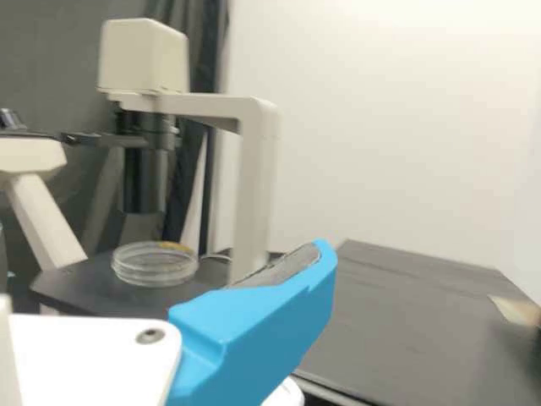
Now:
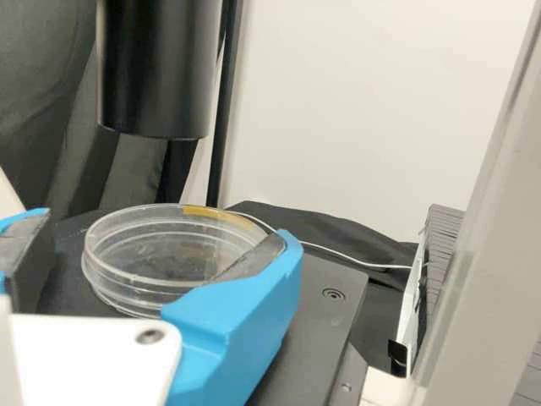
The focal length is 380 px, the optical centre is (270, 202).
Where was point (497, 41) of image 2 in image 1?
[389, 165]
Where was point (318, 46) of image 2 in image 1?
[274, 174]
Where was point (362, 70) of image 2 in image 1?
[305, 188]
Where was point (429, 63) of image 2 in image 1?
[348, 181]
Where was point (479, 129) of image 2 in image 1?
[390, 224]
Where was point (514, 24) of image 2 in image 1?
[397, 153]
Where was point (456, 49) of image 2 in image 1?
[364, 171]
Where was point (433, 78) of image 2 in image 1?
[352, 191]
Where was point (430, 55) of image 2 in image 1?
[348, 176]
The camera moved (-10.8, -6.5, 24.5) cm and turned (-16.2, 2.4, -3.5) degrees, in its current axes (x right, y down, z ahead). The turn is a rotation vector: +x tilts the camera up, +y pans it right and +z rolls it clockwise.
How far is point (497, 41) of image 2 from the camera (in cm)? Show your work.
Match in image 1: (389, 165)
Lens distortion: small
With the camera's turn undone = (389, 165) rotated by (16.2, -2.4, 3.5) degrees = (385, 59)
Shift in x = 385 - 497 = -112 px
Pixels from centre = 385 - 270 = 115 px
Depth = (focal length × move right - pixels from centre × move ahead) / shift = (380 × (-10.8) - 115 × 24.5) / (-112) = (-4104 - 2817.5) / (-112) = -6921.5 / (-112) = 61.8 cm
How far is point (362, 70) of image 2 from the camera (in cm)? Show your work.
Match in image 1: (305, 188)
Lens distortion: small
With the camera's turn undone = (305, 188) rotated by (16.2, -2.4, 3.5) degrees = (295, 78)
Shift in x = 295 - 362 = -67 px
Pixels from centre = 295 - 270 = 25 px
Depth = (focal length × move right - pixels from centre × move ahead) / shift = (380 × (-10.8) - 25 × 24.5) / (-67) = (-4104 - 612.5) / (-67) = -4716.5 / (-67) = 70.4 cm
